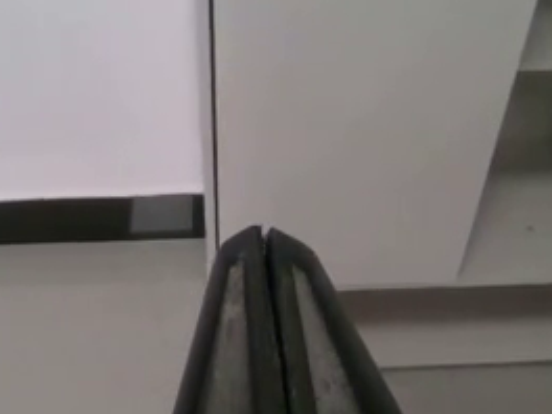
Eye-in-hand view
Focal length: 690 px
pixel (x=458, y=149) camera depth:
67.3 cm
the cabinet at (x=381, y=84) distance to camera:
62.4 cm
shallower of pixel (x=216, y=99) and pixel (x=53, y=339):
pixel (x=216, y=99)
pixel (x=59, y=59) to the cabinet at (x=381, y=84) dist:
45.0 cm
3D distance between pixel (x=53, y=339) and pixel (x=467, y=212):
53.5 cm
